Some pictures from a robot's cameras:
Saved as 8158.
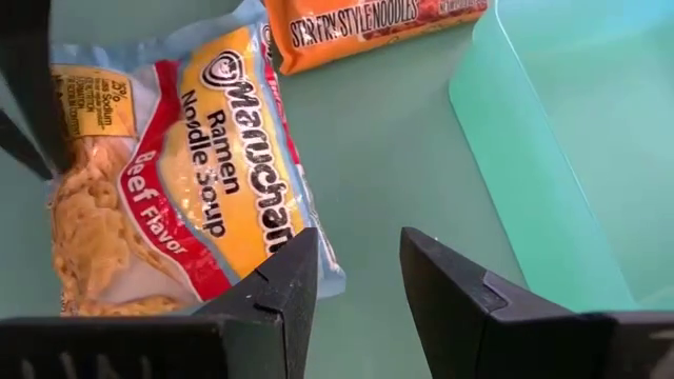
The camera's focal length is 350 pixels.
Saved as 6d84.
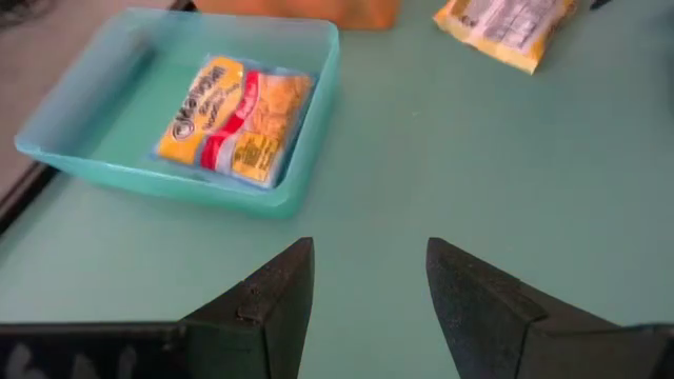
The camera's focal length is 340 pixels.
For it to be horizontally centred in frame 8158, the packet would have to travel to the right.
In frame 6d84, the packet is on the right.
